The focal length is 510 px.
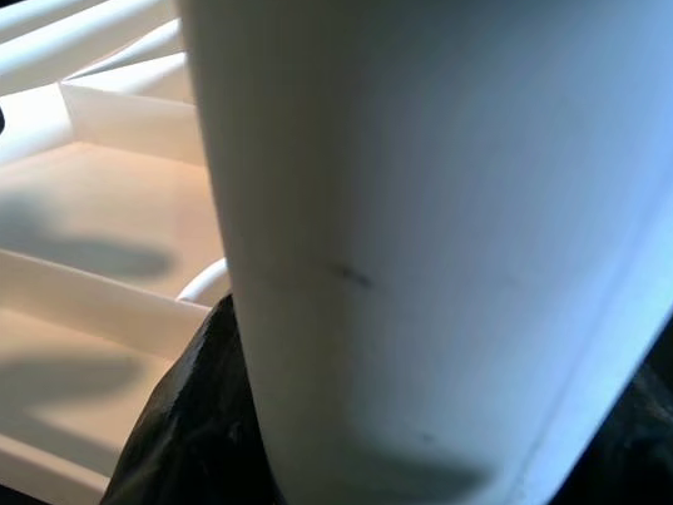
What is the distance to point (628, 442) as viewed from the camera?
2.29 inches

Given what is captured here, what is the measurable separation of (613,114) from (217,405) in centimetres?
5.2

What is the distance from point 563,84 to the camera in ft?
0.121

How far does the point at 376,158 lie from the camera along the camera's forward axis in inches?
1.62

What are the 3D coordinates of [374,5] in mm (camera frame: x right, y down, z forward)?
(3, -17, 35)

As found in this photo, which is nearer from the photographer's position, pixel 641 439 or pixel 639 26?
pixel 639 26

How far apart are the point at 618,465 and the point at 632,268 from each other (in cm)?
2.5

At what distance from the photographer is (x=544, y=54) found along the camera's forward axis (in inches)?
1.41

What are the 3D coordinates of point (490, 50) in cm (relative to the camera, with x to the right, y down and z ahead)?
(1.1, -1.5, 3.6)

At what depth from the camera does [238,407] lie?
0.204 ft

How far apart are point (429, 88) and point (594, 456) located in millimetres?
48

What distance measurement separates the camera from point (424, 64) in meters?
0.036

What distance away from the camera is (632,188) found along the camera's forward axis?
44 mm

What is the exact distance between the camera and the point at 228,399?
0.063 m

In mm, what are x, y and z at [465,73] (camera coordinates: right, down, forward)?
(10, -13, 37)

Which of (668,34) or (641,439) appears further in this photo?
(641,439)

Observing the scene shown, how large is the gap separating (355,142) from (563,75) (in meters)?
0.016

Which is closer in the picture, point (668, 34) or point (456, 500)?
point (668, 34)

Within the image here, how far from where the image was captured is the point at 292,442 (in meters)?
0.059
